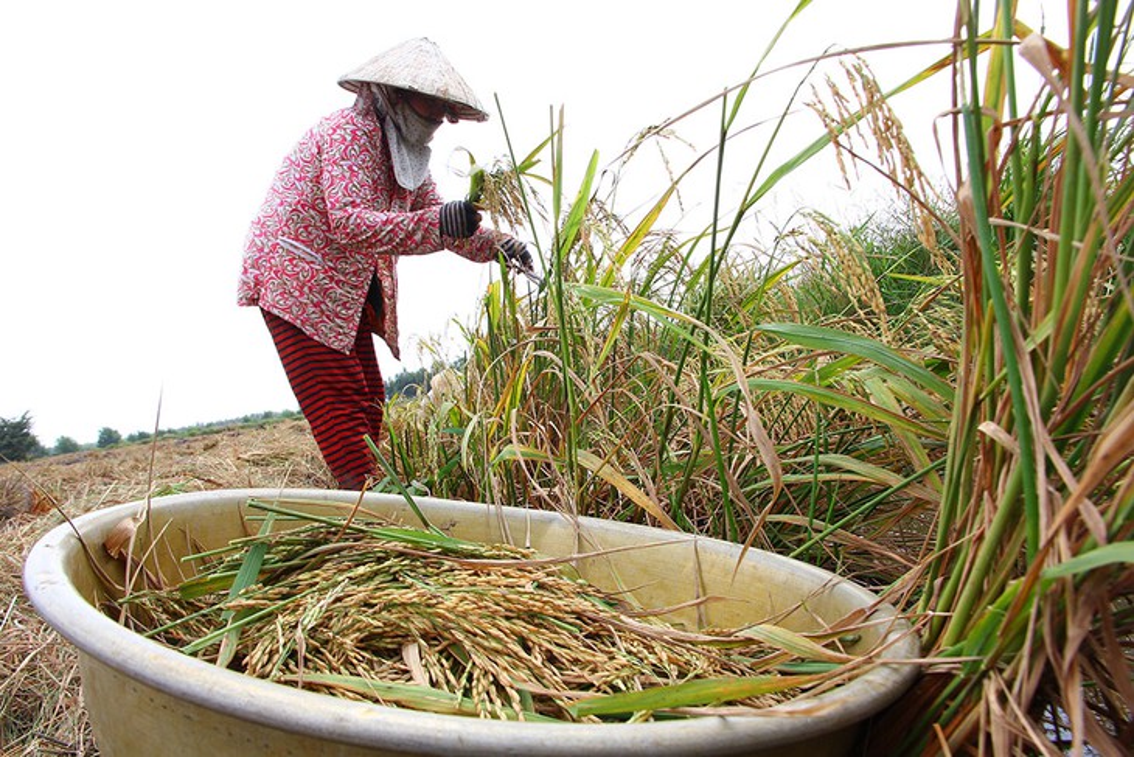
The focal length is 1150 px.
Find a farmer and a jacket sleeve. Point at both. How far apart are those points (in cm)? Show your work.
Farmer: at (359, 241), depth ≈ 325.1 cm
Jacket sleeve: at (368, 198), depth ≈ 331.0 cm
Gap across the image ≈ 13.3 cm
Depth gap = 331.0 - 325.1 = 5.9 cm
Distance = √(gap across the image² + depth gap²) = √(13.3² + 5.9²) = 14.5 cm
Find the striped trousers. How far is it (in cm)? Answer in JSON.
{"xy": [334, 397], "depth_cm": 347.4}
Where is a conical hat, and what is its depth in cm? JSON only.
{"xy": [418, 76], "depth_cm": 328.2}
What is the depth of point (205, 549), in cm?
218.9
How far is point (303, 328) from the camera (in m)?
3.415
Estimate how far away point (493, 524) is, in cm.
221.1
